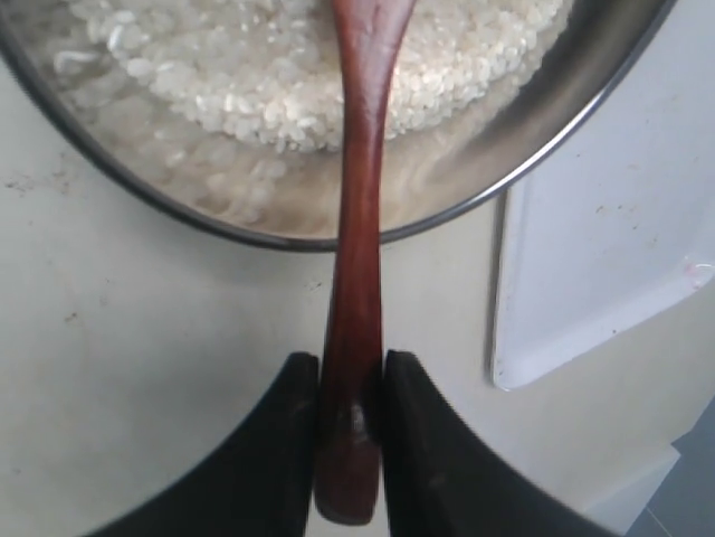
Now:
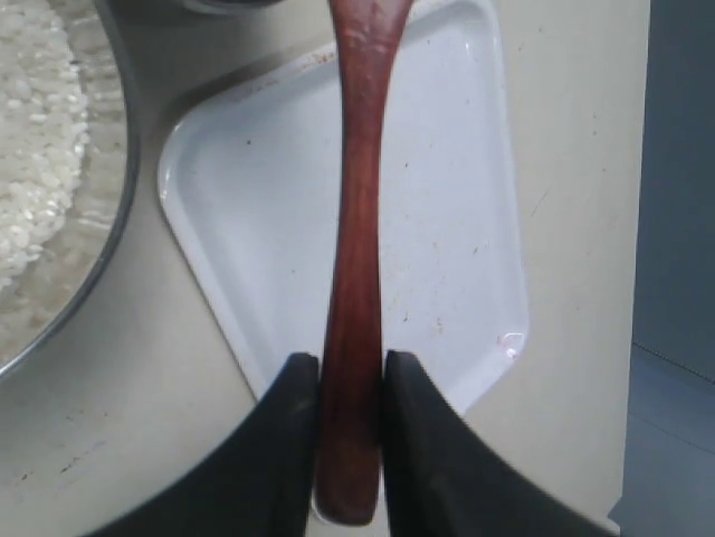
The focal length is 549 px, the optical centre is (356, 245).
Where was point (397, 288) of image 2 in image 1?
[644, 195]
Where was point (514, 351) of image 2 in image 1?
[698, 282]
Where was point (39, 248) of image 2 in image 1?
[487, 88]
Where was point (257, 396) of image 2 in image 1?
[500, 265]
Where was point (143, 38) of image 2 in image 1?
out of view
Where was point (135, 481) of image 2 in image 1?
[386, 310]
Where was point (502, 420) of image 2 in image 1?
[648, 339]
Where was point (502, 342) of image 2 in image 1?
[690, 271]
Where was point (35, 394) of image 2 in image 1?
hidden
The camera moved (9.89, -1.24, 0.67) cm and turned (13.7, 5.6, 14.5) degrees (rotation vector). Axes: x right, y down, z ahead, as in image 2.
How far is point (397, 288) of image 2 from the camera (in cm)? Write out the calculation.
Same point in image 1: (644, 195)
Lens distortion: small
Corrected for the turn = (644, 195) rotated by (-13.7, -5.6, -14.5) degrees = (573, 264)
Shift in x = 573 - 397 = 176 px
Pixels from centre = 573 - 356 = 217 px
Depth = (focal length · move right - pixels from centre · move ahead) / shift = (549 · 9.89 - 217 · 0.67) / 176 = (5429.61 - 145.39) / 176 = 5284.22 / 176 = 30.0 cm
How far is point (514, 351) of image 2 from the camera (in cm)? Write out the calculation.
Same point in image 1: (698, 282)
Lens distortion: small
Corrected for the turn = (698, 282) rotated by (-13.7, -5.6, -14.5) degrees = (650, 332)
Shift in x = 650 - 514 = 136 px
Pixels from centre = 650 - 356 = 294 px
Depth = (focal length · move right - pixels from centre · move ahead) / shift = (549 · 9.89 - 294 · 0.67) / 136 = (5429.61 - 196.98) / 136 = 5232.63 / 136 = 38.5 cm
